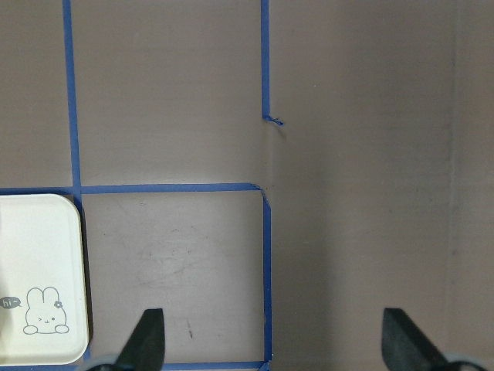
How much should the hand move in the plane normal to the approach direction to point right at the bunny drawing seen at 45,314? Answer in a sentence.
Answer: To line the gripper up with the bunny drawing seen at 45,314 in its own frame, it should move 28.1 cm left and 14.4 cm down.
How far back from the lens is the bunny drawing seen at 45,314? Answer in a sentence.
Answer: The distance from the camera to the bunny drawing seen at 45,314 is 46.7 cm.
